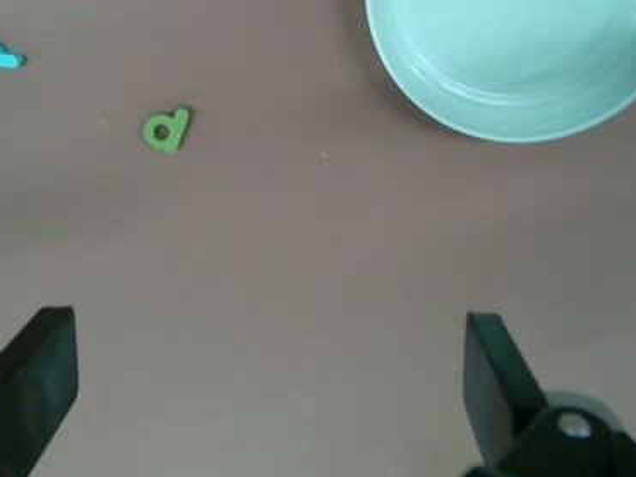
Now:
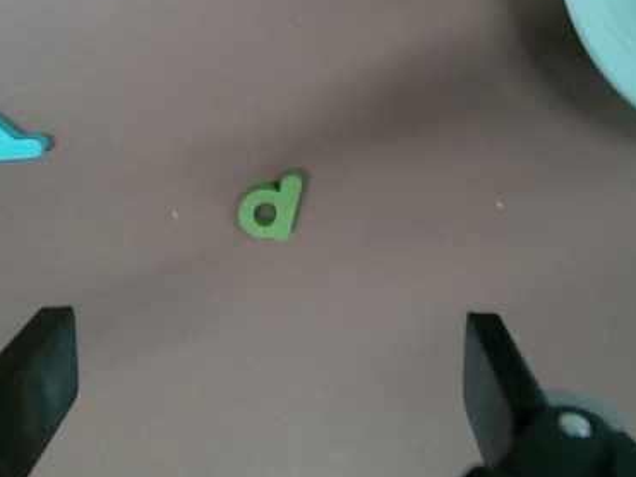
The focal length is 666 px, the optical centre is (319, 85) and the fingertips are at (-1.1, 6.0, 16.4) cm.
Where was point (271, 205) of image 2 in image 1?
[166, 127]
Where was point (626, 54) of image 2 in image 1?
[413, 72]
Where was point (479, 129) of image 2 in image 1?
[315, 99]
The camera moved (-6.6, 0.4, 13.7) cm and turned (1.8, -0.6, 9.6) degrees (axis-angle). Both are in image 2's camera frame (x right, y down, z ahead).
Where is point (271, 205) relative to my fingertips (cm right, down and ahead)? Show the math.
Same point in image 1: (166, 127)
Lens distortion: small
Without the rotation = (166, 127) rotated by (-1.8, 0.6, -9.6) degrees = (184, 172)
Disparity in x = 184 - 271 = -87 px
Pixels from centre = 184 - 319 = -135 px
Depth = (focal length * move right - pixels from centre * move ahead) / disparity = (666 * (-6.6) - (-135) * 13.7) / (-87) = (-4395.6 - (-1849.5)) / (-87) = -2546.1 / (-87) = 29.3 cm
Right of the camera = (x - centre x) * depth / focal length = (271 - 319) * 29.3 / 666 = -2.1 cm
Down from the camera = (y - centre y) * depth / focal length = (205 - 85) * 29.3 / 666 = 5.3 cm
From the fingertips = (right, down, depth) - fingertips = (-2.1, 5.3, 29.3) - (-1.1, 6.0, 16.4) = (-1.0, -0.7, 12.9) cm
If I closed now, would that point be between the fingertips? no
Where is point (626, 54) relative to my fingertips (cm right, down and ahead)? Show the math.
Same point in image 1: (413, 72)
Lens distortion: small
Without the rotation = (413, 72) rotated by (-1.8, 0.6, -9.6) degrees = (418, 77)
Disparity in x = 418 - 626 = -208 px
Pixels from centre = 418 - 319 = 99 px
Depth = (focal length * move right - pixels from centre * move ahead) / disparity = (666 * (-6.6) - 99 * 13.7) / (-208) = (-4395.6 - 1356.3) / (-208) = -5751.9 / (-208) = 27.7 cm
Right of the camera = (x - centre x) * depth / focal length = (626 - 319) * 27.7 / 666 = 12.8 cm
Down from the camera = (y - centre y) * depth / focal length = (54 - 85) * 27.7 / 666 = -1.3 cm
From the fingertips = (right, down, depth) - fingertips = (12.8, -1.3, 27.7) - (-1.1, 6.0, 16.4) = (13.9, -7.3, 11.3) cm
If I closed now, would that point be between the fingertips? no
